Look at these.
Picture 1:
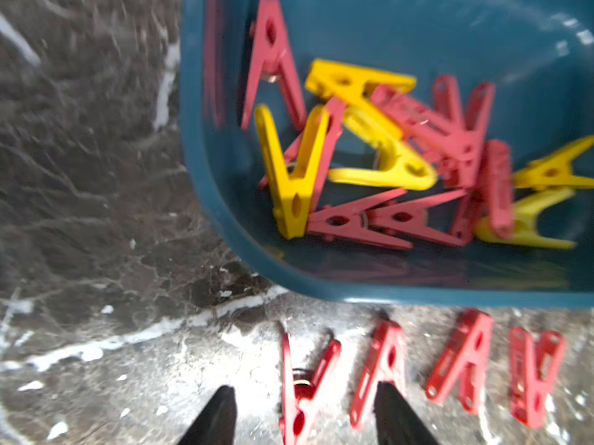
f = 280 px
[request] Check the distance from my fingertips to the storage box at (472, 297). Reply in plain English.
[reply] roughly 0.065 m
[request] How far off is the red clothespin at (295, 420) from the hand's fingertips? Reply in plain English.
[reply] About 0.063 m.
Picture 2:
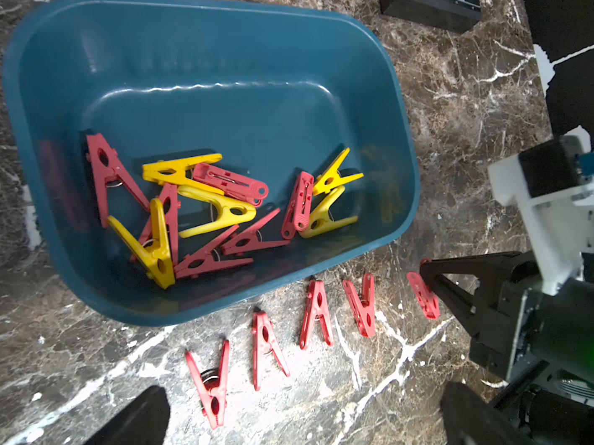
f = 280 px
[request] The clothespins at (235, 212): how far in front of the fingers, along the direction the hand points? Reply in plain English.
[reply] I'd say 0.146 m.
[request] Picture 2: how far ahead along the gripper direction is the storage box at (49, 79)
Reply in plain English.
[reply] About 0.107 m, forward only.
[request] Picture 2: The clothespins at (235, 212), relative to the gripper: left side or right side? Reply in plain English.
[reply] Left for the clothespins at (235, 212).
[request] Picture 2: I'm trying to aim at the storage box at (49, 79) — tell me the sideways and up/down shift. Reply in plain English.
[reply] Jog 0.134 m left and 0.090 m up.
